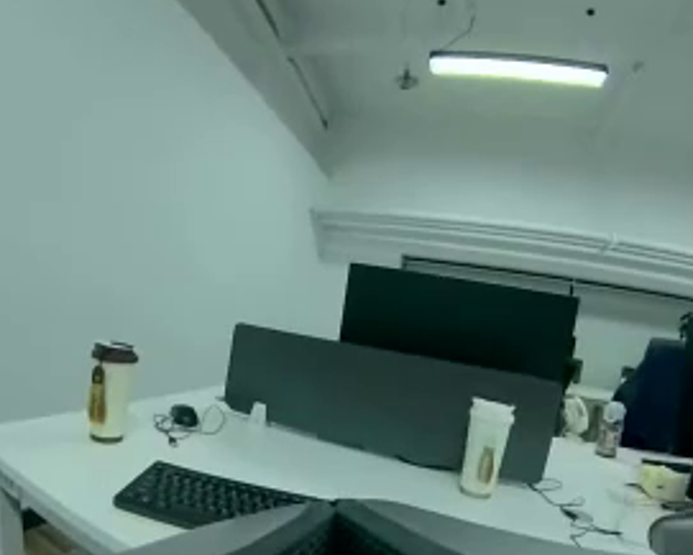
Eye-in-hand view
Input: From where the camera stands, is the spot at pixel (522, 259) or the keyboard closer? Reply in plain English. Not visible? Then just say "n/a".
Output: the keyboard
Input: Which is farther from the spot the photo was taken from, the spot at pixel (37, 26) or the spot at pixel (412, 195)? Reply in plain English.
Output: The spot at pixel (412, 195), by depth.
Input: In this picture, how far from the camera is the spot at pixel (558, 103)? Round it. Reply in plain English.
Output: About 3.3 m.
